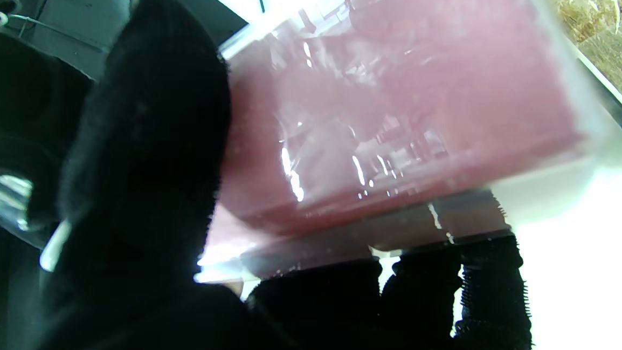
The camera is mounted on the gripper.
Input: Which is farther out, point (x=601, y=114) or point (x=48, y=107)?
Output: point (x=601, y=114)
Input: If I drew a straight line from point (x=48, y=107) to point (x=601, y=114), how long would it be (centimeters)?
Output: 66
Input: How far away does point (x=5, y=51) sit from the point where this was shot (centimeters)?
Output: 14
